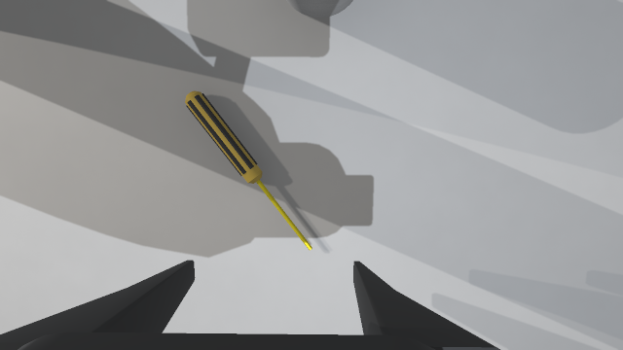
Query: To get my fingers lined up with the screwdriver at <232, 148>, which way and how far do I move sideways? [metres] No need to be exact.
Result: 0.04 m to the left
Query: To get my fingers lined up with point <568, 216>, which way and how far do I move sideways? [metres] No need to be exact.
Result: 0.22 m to the right
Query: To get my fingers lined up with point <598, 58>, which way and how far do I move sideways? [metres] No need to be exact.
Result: 0.22 m to the right
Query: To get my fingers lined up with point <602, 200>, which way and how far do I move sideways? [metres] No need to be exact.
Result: 0.24 m to the right
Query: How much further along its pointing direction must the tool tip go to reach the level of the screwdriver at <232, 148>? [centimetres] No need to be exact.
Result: ~8 cm
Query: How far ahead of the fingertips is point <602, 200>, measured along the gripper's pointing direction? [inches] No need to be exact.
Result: ~4 in
